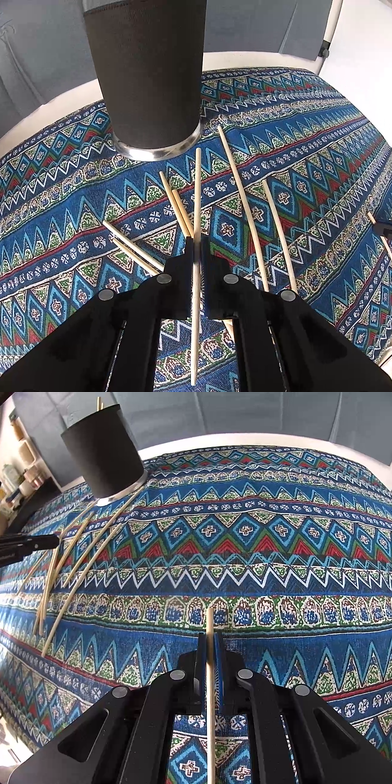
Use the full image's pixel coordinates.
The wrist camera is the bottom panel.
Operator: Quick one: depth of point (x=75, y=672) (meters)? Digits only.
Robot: 0.137
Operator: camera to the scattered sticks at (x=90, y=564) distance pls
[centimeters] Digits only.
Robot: 19.6
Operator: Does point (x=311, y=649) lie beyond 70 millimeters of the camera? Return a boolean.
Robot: true
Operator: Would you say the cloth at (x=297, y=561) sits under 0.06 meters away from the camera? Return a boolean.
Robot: false
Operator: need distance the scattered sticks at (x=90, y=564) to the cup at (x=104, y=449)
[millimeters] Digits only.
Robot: 181
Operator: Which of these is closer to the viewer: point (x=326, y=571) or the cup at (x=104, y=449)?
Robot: point (x=326, y=571)
